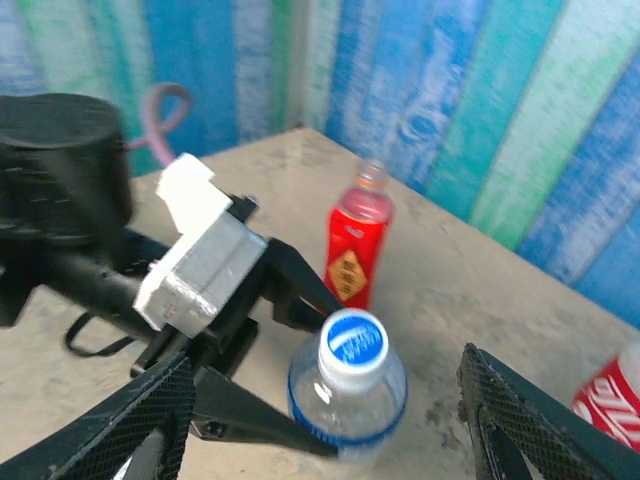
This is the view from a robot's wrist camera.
If the blue-topped white cap at column 354, row 340 were picked up and set down right beside the red bottle at column 361, row 217, would it have moved mostly toward the camera or away from the camera? -> away from the camera
Sorting items by how far they are from the camera, closest first, does the blue-topped white cap at column 354, row 340 come after the red bottle at column 361, row 217? -> no
If a waterline drawn on the image rose steadily from its bottom edge, which of the red bottle at column 361, row 217 or the blue-topped white cap at column 354, row 340 would it reach last? -> the red bottle
